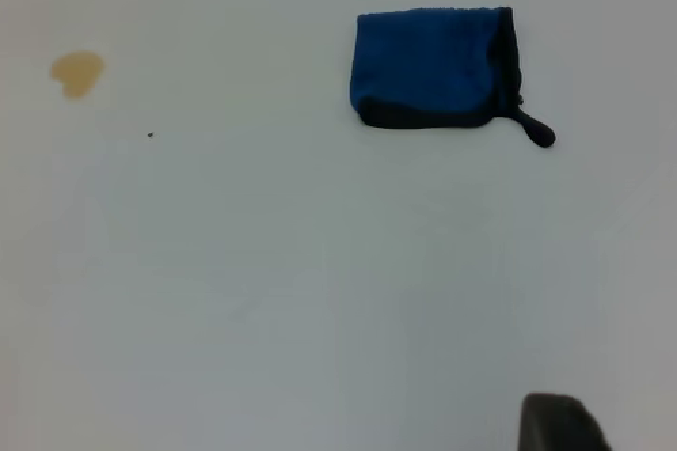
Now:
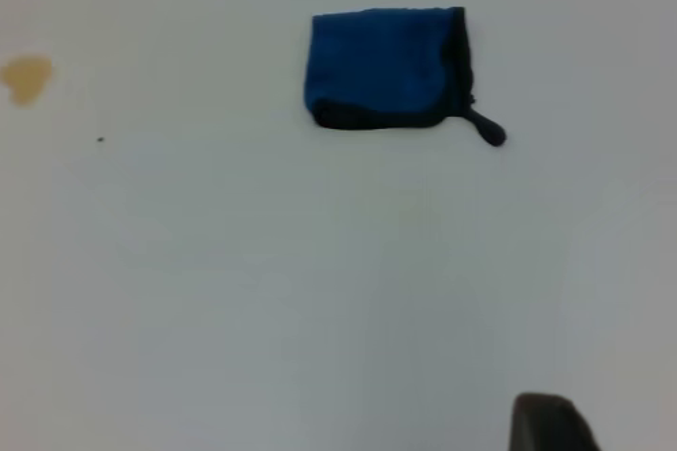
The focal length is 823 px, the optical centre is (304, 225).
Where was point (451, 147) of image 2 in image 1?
[497, 147]
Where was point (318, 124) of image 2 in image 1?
[363, 122]
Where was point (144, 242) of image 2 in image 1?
[190, 236]
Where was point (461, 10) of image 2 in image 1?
[509, 10]
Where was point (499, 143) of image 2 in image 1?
[548, 144]
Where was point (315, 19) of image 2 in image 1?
[360, 18]
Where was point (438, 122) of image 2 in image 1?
[485, 123]
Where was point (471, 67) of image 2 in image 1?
[519, 67]
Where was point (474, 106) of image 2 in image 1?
[522, 107]
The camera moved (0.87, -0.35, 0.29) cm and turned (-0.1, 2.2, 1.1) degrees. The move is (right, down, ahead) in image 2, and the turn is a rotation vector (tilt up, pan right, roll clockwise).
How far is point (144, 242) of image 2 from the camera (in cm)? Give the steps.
Match in image 1: (190, 236)
Lens distortion: small
With the camera's turn undone = (190, 236) rotated by (0.1, -2.2, -1.1) degrees = (158, 237)
Disparity in x = 158 - 144 = 14 px
Pixels from centre = 158 - 304 = -146 px
Depth = (focal length × move right - pixels from centre × move ahead) / disparity = (823 × 0.87 - (-146) × 0.29) / 14 = (716.01 - (-42.34)) / 14 = 758.35 / 14 = 54.2 cm
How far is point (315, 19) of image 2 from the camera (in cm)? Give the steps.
Match in image 1: (360, 18)
Lens distortion: small
With the camera's turn undone = (360, 18) rotated by (0.1, -2.2, -1.1) degrees = (324, 16)
Disparity in x = 324 - 315 = 9 px, too small to triangulate
Estimated depth ≈ 65.5 cm
